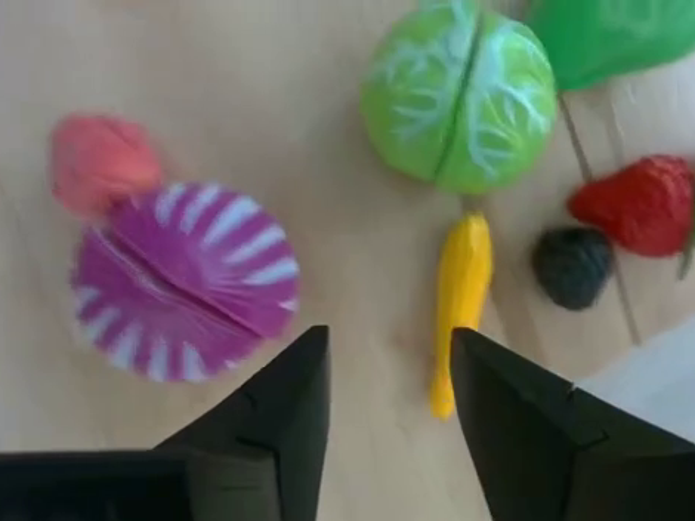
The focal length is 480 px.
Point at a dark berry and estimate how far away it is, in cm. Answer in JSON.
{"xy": [571, 267], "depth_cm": 14.9}
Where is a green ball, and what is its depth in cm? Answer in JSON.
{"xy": [460, 91], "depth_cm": 11.4}
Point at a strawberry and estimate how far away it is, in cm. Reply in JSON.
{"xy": [648, 206], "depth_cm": 14.3}
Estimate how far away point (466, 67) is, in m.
0.114
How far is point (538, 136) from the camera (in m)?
0.123
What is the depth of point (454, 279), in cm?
15.1
